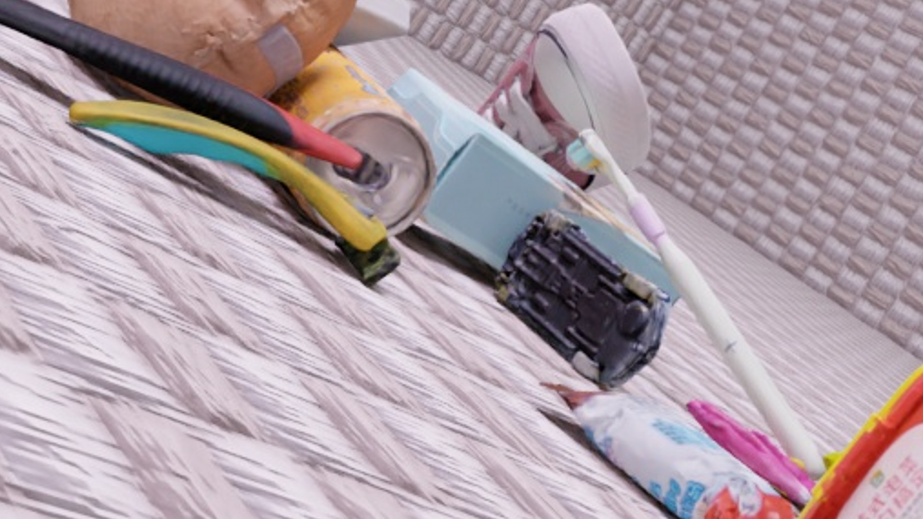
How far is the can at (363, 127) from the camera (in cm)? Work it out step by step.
Endpoints: (289, 80), (424, 208)
True span ≈ 8.0 cm
Span in the image = √((424 − 289)² + (208 − 80)²) = 186 px
Focal length ≈ 1670 px
Depth = focal length × true span ÷ span in the image = 1670 × 8.0 ÷ 186 = 71.8 cm
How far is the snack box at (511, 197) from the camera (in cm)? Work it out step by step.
Endpoints: (387, 91), (674, 300)
True span ≈ 17.4 cm
Span in the image = √((674 − 387)² + (300 − 91)²) = 355 px
Depth = focal length × true span ÷ span in the image = 1670 × 17.4 ÷ 355 = 81.9 cm
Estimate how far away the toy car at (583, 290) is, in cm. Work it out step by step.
Endpoints: (514, 241), (651, 360)
True span ≈ 7.9 cm
Span in the image = √((651 − 514)² + (360 − 241)²) = 181 px
Depth = focal length × true span ÷ span in the image = 1670 × 7.9 ÷ 181 = 72.9 cm
